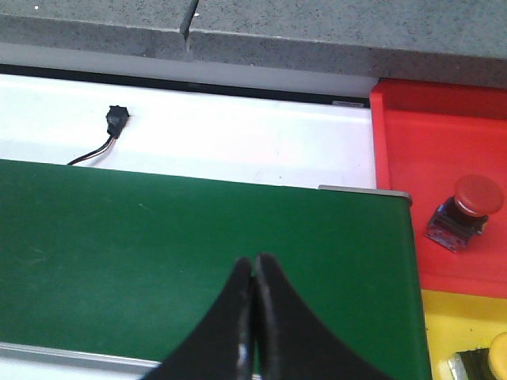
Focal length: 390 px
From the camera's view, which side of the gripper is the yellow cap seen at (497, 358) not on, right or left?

Left.

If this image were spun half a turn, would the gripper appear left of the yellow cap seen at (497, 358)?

No.

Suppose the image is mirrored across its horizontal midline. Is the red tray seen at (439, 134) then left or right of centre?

Right.

